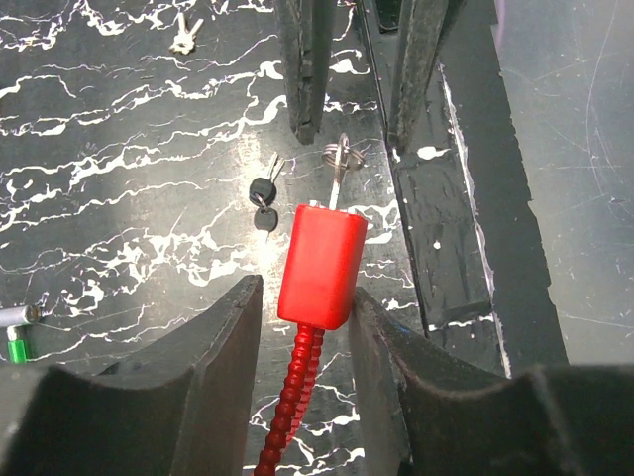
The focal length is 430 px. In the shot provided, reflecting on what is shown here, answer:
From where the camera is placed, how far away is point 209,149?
0.436m

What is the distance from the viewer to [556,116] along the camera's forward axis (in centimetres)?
41.1

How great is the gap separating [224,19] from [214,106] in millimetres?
95

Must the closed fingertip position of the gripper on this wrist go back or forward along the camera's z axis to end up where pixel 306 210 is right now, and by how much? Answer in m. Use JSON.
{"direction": "back", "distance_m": 0.037}

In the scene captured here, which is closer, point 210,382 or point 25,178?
point 210,382

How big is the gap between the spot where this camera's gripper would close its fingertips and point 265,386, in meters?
0.291

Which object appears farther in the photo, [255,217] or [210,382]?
[255,217]

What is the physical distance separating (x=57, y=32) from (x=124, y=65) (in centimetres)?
9.0

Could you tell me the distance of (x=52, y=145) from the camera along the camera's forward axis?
451mm

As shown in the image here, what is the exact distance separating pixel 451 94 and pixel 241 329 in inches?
15.17

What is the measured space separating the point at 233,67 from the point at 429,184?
0.233 m

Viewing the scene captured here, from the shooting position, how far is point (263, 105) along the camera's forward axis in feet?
1.434

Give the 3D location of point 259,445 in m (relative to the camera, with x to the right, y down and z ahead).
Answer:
(-0.055, 0.198, 0.404)

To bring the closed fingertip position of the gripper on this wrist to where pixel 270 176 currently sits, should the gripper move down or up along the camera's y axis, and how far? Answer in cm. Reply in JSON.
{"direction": "up", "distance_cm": 8.1}

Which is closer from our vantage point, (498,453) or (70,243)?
(498,453)

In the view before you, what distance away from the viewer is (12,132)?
45.6 cm

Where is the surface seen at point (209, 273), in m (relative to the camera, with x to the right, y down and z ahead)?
(-0.107, 0.035, 0.424)

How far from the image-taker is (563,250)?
399 millimetres

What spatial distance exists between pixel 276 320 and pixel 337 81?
244mm

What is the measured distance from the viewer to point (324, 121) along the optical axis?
428 millimetres

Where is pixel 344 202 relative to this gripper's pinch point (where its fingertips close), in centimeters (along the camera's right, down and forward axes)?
(3.1, -5.3, 26.9)

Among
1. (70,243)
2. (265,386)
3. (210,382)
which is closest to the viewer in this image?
(210,382)

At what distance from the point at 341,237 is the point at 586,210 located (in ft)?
1.250

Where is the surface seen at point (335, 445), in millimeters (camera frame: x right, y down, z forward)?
(17, 194, 398)

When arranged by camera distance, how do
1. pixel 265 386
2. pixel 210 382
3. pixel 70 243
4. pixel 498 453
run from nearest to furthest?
1. pixel 498 453
2. pixel 210 382
3. pixel 265 386
4. pixel 70 243

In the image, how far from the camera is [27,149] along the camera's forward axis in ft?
1.486

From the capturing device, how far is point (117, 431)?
0.046 m
